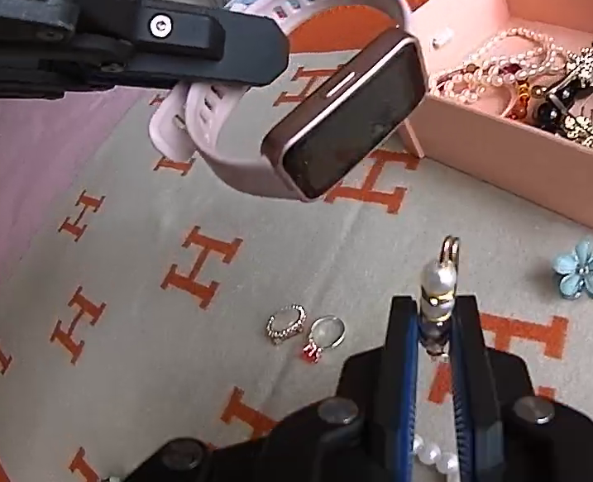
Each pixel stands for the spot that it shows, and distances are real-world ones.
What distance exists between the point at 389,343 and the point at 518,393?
3.1cm

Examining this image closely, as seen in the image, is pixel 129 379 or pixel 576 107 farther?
pixel 129 379

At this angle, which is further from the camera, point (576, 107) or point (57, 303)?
point (57, 303)

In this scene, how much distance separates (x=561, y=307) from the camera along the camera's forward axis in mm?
168

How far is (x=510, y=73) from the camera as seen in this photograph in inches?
9.05

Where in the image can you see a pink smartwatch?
(339, 106)

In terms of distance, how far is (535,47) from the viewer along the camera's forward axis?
0.255 m

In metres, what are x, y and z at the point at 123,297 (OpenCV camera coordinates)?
(-0.109, 0.036, 0.303)

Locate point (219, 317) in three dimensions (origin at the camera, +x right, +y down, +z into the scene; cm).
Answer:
(-4.0, 3.9, 25.3)

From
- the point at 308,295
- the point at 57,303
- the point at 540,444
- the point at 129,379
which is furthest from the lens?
the point at 57,303

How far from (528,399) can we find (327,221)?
0.182 metres

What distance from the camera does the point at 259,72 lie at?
129mm

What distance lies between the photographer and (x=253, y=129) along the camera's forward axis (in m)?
0.344

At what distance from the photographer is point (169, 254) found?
304 mm

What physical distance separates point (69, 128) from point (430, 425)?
959mm

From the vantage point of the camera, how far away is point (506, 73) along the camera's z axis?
0.241 meters

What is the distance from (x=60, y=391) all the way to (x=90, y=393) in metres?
0.033

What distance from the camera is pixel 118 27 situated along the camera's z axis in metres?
0.096

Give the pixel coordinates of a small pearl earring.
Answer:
[440, 283]
